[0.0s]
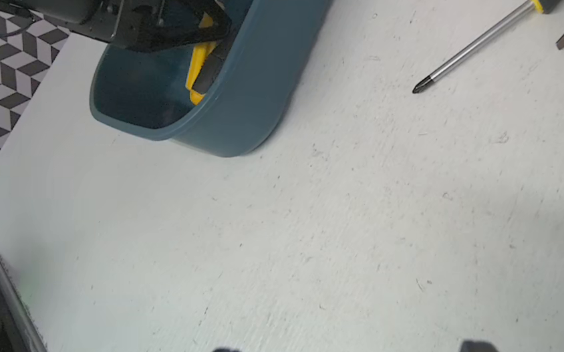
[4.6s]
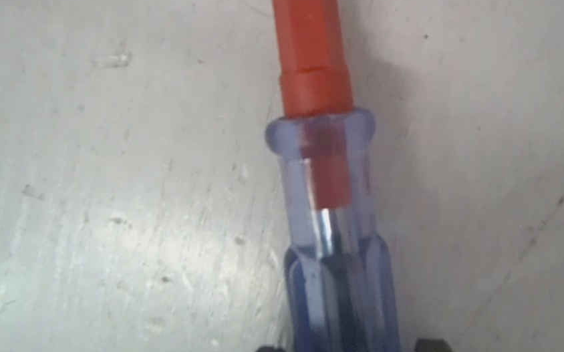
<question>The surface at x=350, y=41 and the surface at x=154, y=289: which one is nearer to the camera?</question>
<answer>The surface at x=350, y=41.</answer>
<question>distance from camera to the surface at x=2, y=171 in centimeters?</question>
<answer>11.1 cm.</answer>
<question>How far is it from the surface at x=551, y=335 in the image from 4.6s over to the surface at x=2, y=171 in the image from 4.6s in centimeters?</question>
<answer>12.6 cm.</answer>
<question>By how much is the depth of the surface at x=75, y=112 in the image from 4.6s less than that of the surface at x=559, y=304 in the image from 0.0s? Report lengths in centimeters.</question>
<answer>6.6 cm.</answer>
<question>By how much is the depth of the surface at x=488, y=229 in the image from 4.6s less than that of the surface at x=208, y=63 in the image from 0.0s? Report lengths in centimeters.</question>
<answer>23.3 cm.</answer>
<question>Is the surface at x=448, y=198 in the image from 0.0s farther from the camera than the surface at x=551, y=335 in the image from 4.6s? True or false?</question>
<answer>True.</answer>
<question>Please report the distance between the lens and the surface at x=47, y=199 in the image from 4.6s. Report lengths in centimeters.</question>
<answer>11.0 cm.</answer>
